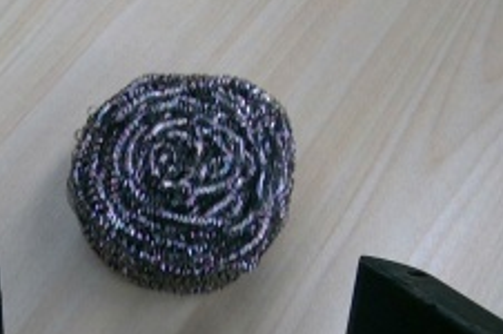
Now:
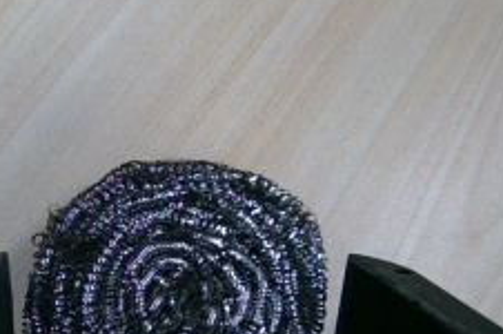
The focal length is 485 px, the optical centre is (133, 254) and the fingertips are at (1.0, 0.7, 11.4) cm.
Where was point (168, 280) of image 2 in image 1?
[173, 146]
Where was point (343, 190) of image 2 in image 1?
[323, 125]
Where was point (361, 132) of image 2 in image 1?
[340, 80]
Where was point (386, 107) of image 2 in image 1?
[362, 62]
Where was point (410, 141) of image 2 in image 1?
[382, 87]
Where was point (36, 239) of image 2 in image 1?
[78, 134]
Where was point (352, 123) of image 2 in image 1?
[333, 73]
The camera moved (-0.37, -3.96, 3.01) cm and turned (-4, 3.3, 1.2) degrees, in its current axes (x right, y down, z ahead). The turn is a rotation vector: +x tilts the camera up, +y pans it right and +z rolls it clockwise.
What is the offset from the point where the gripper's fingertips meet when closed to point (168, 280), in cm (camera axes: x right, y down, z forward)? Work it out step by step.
Match in image 1: (173, 146)
Lens distortion: small
Corrected for the turn = (173, 146) rotated by (4, -3.3, -1.2) degrees = (143, 110)
Shift in y = 110 - 280 = -170 px
Pixels from centre = 110 - 254 = -144 px
Depth = (focal length · move down - pixels from centre · move ahead) / shift = (485 · (-3.96) - (-144) · 3.01) / (-170) = (-1920.6 - (-433.44)) / (-170) = -1487.16 / (-170) = 8.7 cm
Right of the camera = (x - centre x) · depth / focal length = (168 - 133) · 8.7 / 485 = 0.6 cm
Down from the camera = (y - centre y) · depth / focal length = (280 - 254) · 8.7 / 485 = 0.5 cm
From the fingertips = (right, down, depth) - fingertips = (0.6, 0.5, 8.7) - (1.0, 0.7, 11.4) = (-0.4, -0.2, -2.7) cm
Is that point where the fingertips would close? maybe
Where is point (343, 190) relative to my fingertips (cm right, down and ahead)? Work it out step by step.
Match in image 1: (323, 125)
Lens distortion: small
Corrected for the turn = (323, 125) rotated by (4, -3.3, -1.2) degrees = (292, 87)
Shift in y = 87 - 190 = -103 px
Pixels from centre = 87 - 254 = -167 px
Depth = (focal length · move down - pixels from centre · move ahead) / shift = (485 · (-3.96) - (-167) · 3.01) / (-103) = (-1920.6 - (-502.67)) / (-103) = -1417.93 / (-103) = 13.8 cm
Right of the camera = (x - centre x) · depth / focal length = (343 - 133) · 13.8 / 485 = 6.0 cm
Down from the camera = (y - centre y) · depth / focal length = (190 - 254) · 13.8 / 485 = -1.8 cm
From the fingertips = (right, down, depth) - fingertips = (6.0, -1.8, 13.8) - (1.0, 0.7, 11.4) = (5.0, -2.5, 2.4) cm
Is that point where the fingertips would close? no
